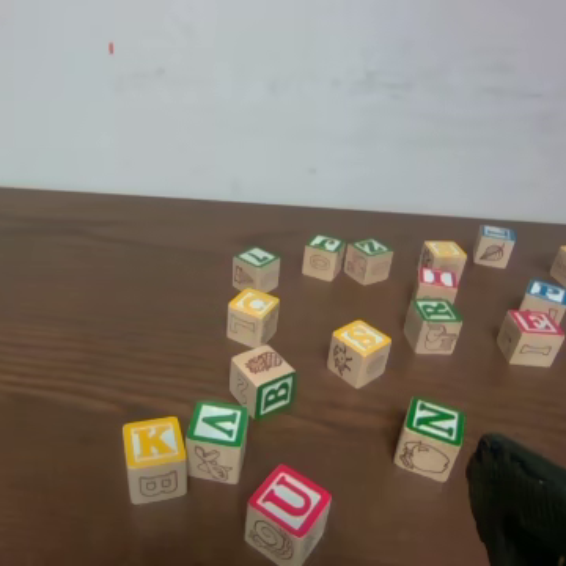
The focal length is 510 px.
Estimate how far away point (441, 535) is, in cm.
25.8
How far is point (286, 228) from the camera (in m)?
0.559
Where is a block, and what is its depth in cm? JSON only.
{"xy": [290, 502], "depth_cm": 23.9}
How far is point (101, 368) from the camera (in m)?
0.360
